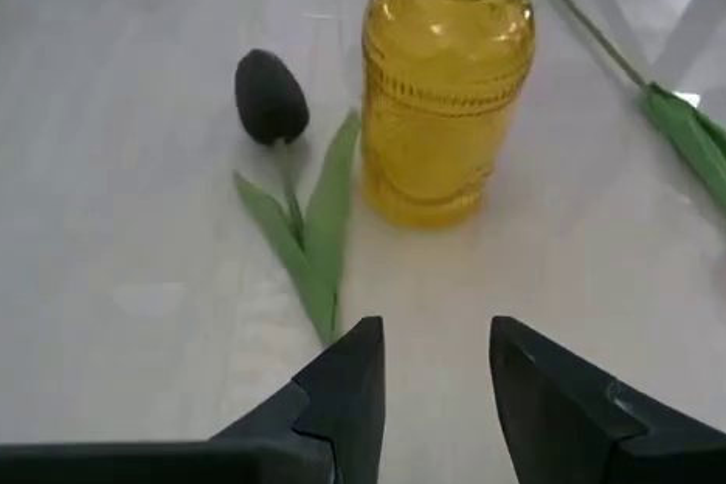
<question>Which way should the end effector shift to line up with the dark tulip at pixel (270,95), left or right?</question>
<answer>Left, I think.</answer>
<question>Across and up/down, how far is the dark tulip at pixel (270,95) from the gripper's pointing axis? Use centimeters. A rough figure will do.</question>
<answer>In the end effector's frame, pointing the fingers straight at the dark tulip at pixel (270,95) calls for a shift of 7 cm to the left and 4 cm up.</answer>
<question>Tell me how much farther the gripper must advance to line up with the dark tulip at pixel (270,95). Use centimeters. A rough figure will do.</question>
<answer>Approximately 16 cm.</answer>
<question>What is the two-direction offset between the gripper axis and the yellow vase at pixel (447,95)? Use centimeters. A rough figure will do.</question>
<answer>Go 1 cm to the right and 5 cm up.</answer>
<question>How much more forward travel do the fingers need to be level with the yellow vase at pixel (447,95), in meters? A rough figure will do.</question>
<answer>I'd say 0.09 m.</answer>
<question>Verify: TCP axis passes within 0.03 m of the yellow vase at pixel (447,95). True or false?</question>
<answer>false</answer>
